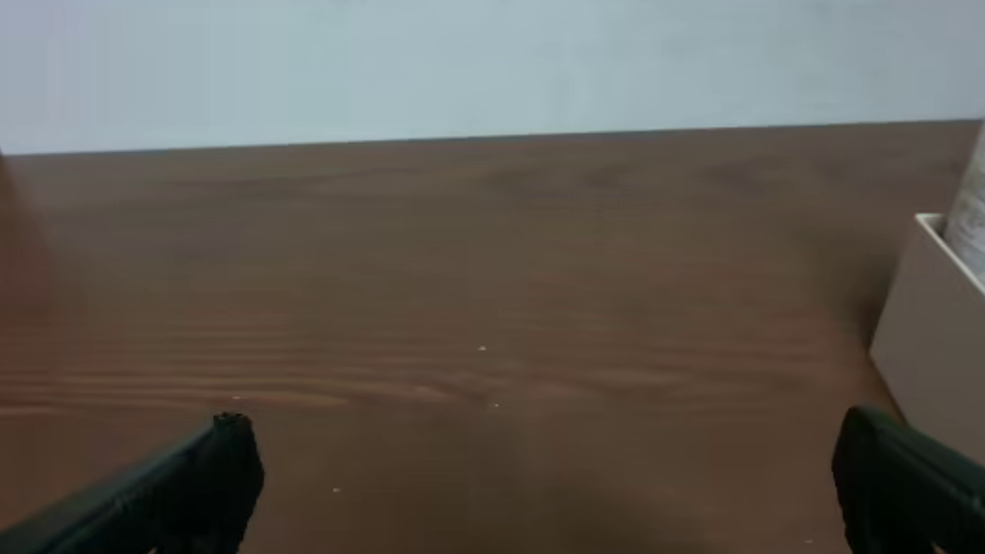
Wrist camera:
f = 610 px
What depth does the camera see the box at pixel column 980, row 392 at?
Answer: 9.3 inches
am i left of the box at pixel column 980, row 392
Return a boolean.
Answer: true
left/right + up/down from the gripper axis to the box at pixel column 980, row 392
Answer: right by 6.9 inches, down by 3.6 inches
